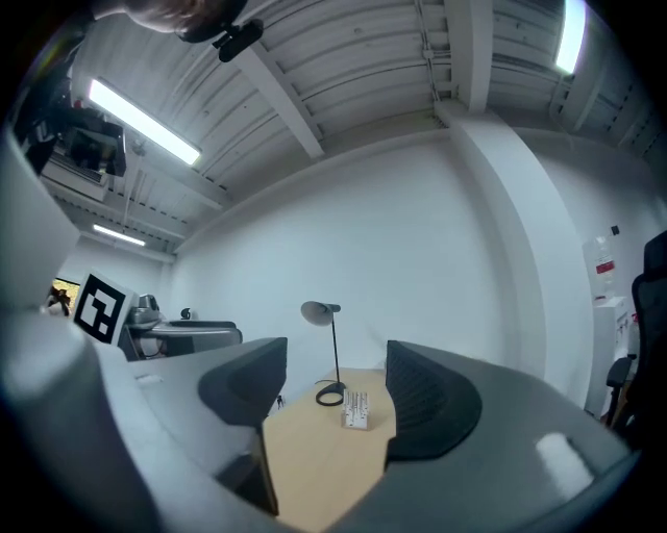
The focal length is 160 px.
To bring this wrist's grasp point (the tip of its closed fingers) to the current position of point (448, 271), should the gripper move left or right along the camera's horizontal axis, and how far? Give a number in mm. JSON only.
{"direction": "right", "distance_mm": 733}

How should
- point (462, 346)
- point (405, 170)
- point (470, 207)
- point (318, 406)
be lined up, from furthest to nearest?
point (405, 170) → point (470, 207) → point (462, 346) → point (318, 406)

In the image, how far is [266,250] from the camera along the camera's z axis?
157.6 cm

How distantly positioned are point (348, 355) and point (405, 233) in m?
0.946

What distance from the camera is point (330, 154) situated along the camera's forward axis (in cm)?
139.4

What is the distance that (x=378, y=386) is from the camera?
66.7cm

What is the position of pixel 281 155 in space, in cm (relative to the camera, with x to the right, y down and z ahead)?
(-65.6, -137.2, 167.2)

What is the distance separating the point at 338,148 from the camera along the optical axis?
1.379 meters

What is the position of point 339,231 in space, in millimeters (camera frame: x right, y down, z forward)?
(37, -280, 1269)

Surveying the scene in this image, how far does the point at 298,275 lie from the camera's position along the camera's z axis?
4.367ft

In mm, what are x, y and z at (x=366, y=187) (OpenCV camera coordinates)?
(272, -674, 1265)

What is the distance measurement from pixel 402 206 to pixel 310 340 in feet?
4.109

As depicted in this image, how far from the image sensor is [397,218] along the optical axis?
3.595ft

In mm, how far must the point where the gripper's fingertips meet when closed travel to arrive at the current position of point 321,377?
1224

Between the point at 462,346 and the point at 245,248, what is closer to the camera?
the point at 462,346

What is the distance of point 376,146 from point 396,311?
4.745 feet

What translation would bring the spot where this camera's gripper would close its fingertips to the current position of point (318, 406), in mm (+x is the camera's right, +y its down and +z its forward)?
(-62, 540, 424)

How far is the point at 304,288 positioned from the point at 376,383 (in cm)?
85.5

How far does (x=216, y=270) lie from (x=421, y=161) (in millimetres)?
2755

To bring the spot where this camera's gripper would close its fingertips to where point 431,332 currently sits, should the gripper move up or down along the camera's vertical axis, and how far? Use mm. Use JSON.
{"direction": "down", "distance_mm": 359}

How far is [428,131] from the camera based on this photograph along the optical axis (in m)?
1.030

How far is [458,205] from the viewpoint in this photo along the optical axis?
0.926 meters

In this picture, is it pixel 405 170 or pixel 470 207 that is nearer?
pixel 470 207

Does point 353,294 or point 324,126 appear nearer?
point 353,294

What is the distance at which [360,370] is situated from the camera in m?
0.923

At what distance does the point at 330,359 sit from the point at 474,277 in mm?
1123

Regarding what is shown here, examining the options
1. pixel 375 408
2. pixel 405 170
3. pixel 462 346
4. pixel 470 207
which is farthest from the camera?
pixel 405 170
